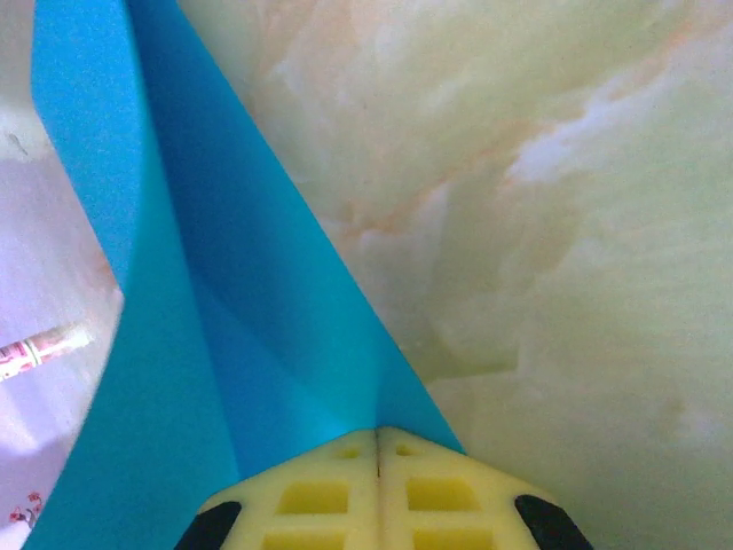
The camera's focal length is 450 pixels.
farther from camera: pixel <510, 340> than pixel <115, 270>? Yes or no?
no
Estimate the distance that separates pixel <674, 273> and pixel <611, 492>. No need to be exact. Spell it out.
three centimetres
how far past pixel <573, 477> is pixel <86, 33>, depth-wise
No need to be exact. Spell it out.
four centimetres
